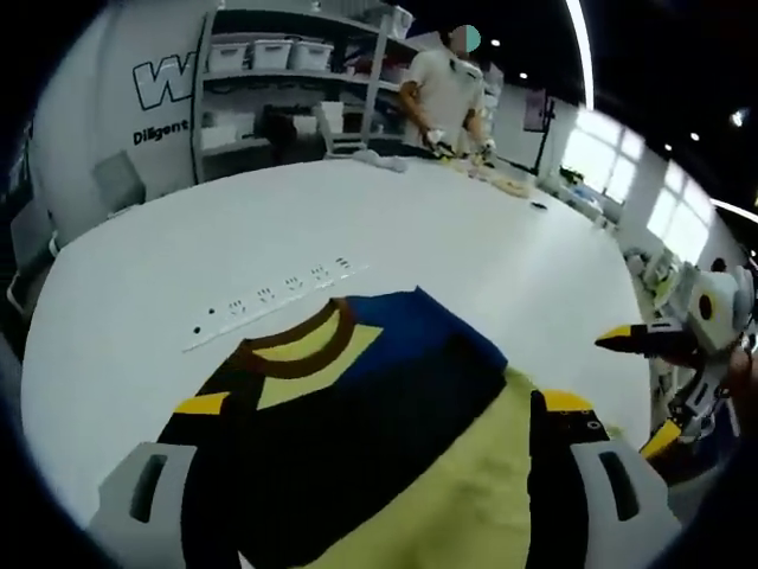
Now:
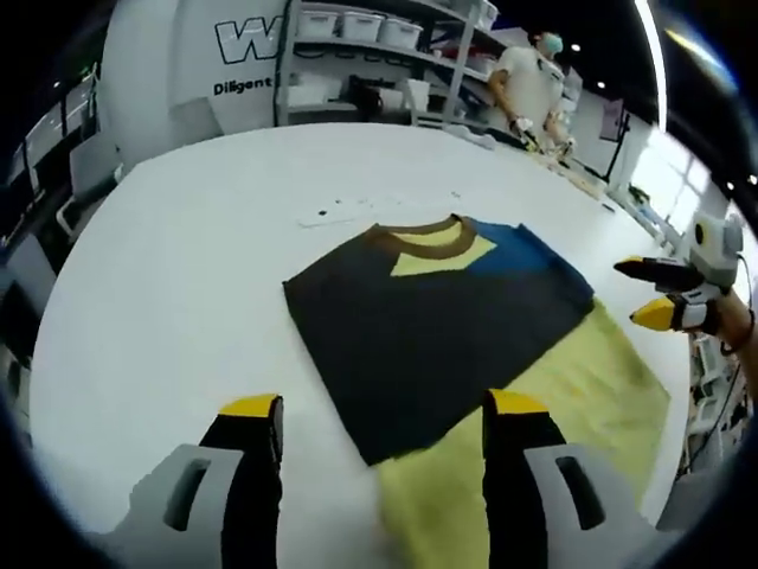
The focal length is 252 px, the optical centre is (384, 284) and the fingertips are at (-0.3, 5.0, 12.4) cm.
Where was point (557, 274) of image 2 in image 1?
[459, 350]
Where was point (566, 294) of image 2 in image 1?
[470, 376]
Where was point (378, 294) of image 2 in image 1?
[246, 435]
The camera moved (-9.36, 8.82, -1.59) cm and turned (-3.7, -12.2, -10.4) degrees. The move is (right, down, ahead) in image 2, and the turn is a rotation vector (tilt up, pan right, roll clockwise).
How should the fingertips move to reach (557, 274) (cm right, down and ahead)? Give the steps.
Match in image 1: (459, 350)
Lens distortion: too large to triangulate
Depth by eye: about 26.3 cm
Right of the camera: about 21.9 cm
Down from the camera: about -1.2 cm
Offset = (right, down, depth) - fingertips = (21.9, -1.2, 26.3) - (-0.3, 5.0, 12.4) = (22.2, -6.2, 13.9) cm
If I closed now, would that point be between the fingertips? no
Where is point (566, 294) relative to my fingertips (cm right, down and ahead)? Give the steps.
Match in image 1: (470, 376)
Lens distortion: too large to triangulate
Depth by eye: about 23.8 cm
Right of the camera: about 21.4 cm
Down from the camera: about 1.2 cm
Offset = (right, down, depth) - fingertips = (21.4, 1.2, 23.8) - (-0.3, 5.0, 12.4) = (21.7, -3.8, 11.4) cm
If I closed now, would that point be between the fingertips? no
